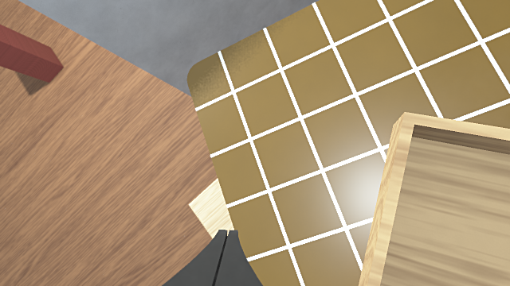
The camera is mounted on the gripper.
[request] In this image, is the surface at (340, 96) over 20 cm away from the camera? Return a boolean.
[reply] True
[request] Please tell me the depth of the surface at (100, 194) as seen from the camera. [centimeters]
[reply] 136.2 cm.
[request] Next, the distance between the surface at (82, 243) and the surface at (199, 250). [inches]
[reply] 23.4 in.
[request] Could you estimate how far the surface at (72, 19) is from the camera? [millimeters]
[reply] 397 mm.
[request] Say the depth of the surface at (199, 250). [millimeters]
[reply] 1189 mm.
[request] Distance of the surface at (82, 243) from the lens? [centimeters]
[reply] 135.7 cm.
